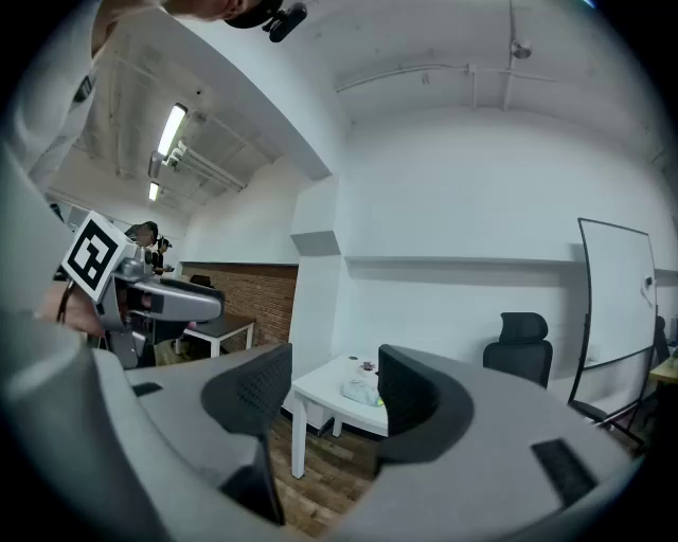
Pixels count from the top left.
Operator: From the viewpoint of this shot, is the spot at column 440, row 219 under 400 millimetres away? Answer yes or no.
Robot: No.
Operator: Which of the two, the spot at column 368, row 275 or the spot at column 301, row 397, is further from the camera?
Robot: That would be the spot at column 368, row 275.
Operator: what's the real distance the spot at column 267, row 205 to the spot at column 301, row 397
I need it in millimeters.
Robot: ~2093 millimetres
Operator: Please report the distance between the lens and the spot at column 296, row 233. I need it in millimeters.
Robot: I'd say 1237 millimetres.
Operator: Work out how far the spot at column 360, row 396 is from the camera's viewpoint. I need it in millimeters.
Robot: Close to 534 millimetres.
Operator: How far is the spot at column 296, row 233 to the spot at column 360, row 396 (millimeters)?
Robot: It comes to 1135 millimetres.
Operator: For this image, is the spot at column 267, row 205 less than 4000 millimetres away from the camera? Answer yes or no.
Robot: Yes.
